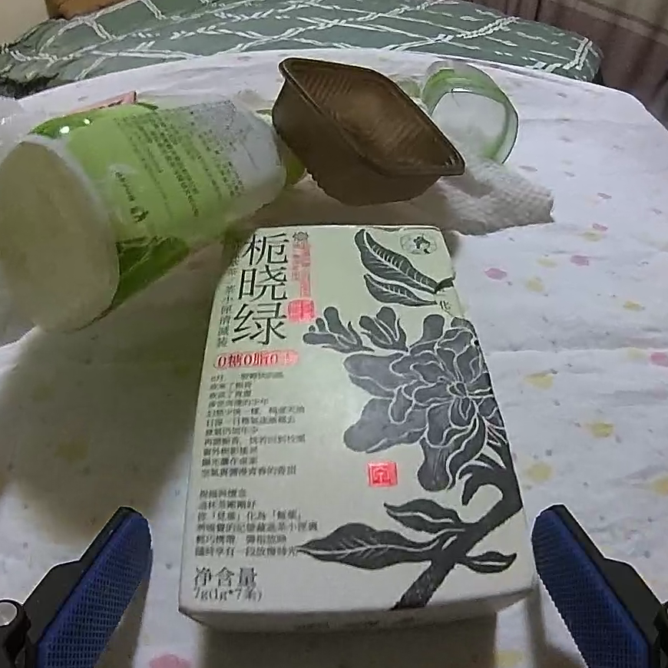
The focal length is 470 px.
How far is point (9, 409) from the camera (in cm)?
13.3
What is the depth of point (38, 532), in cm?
11.0
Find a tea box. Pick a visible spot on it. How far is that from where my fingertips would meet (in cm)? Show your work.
Where the fingertips would meet: pixel (333, 508), depth ≈ 13.1 cm
Tea box: pixel (355, 416), depth ≈ 10.0 cm
Ahead = object depth − fingertip depth = 10.0 − 13.1 = -3.1 cm
Right of the fingertips ≈ 0.5 cm
Down from the fingertips ≈ -2.8 cm
Total distance = √(ahead² + right² + down²) = √((-3.1)² + 0.5² + (-2.8)²) = 4.2 cm
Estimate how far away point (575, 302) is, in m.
0.169
